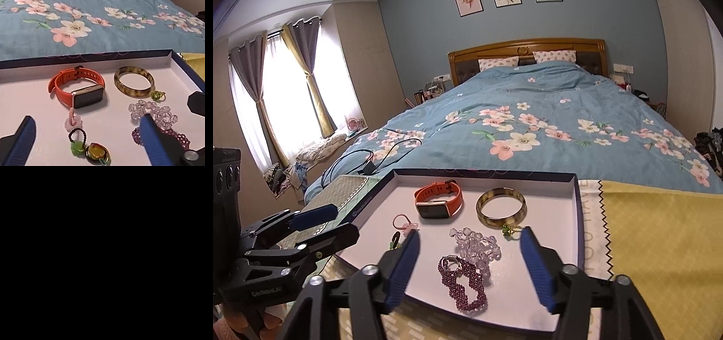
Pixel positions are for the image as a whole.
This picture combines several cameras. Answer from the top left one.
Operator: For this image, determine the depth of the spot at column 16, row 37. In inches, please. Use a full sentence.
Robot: The spot at column 16, row 37 is at a depth of 17.7 inches.
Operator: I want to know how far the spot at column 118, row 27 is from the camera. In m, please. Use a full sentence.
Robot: The spot at column 118, row 27 sits 0.647 metres from the camera.
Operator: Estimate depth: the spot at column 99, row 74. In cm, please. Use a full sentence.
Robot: From where the picture was taken, the spot at column 99, row 74 is about 26.9 centimetres away.
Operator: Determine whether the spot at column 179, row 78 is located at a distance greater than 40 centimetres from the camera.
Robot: Nope.
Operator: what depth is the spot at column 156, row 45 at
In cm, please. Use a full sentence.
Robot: From where the picture was taken, the spot at column 156, row 45 is about 56.5 centimetres away.
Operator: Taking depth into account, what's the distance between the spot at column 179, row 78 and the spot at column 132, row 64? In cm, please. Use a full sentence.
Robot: The distance from the spot at column 179, row 78 to the spot at column 132, row 64 is 8.7 centimetres.
